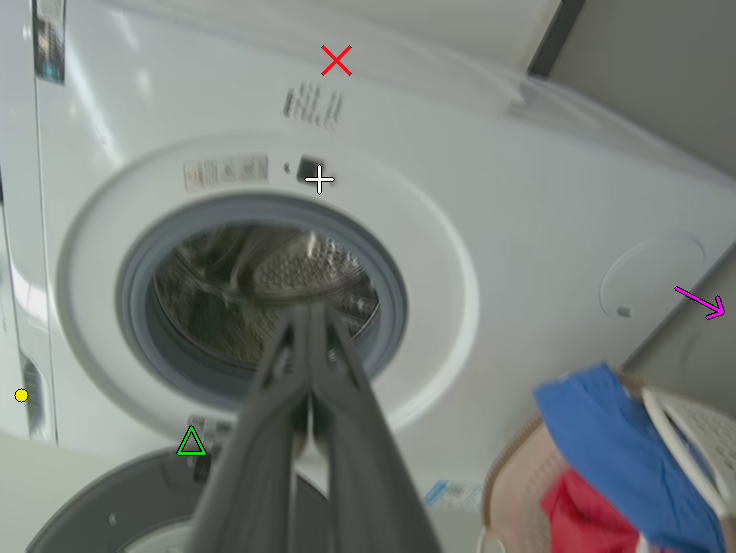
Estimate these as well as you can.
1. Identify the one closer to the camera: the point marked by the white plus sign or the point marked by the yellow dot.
Pretty sure it's the point marked by the white plus sign.
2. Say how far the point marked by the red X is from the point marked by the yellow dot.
Roughly 57.6 centimetres in a straight line.
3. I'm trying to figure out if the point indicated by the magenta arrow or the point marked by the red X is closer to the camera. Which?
Pretty sure it's the point marked by the red X.
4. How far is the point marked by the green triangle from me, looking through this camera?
I'd estimate 64.9 centimetres.
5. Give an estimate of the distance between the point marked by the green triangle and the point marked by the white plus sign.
That's roughly 44.2 centimetres.
